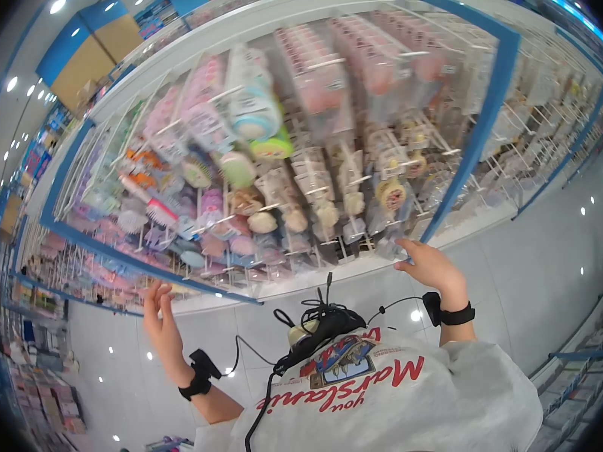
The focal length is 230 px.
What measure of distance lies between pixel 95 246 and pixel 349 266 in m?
1.30

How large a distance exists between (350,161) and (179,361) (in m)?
0.53

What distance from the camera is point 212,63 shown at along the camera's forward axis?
383 mm

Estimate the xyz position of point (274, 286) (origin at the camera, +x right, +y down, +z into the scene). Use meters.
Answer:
(-0.163, 0.370, 1.366)

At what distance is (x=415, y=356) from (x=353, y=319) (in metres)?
0.25

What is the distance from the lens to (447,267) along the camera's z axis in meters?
0.33

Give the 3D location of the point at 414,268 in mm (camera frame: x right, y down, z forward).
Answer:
(197, 75, 364)

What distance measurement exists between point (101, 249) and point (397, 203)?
101.8cm

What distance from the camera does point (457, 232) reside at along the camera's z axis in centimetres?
114.9

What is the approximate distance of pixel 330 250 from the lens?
1.17 metres

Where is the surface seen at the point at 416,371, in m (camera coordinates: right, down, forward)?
(0.133, 0.170, 0.205)

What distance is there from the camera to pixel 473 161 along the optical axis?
421mm

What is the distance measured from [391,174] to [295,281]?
3.251 ft

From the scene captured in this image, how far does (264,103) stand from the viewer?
31.9 centimetres

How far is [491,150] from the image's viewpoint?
58.3cm

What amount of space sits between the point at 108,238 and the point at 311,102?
0.82 meters

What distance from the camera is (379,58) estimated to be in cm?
29.1

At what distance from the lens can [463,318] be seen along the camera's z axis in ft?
0.99
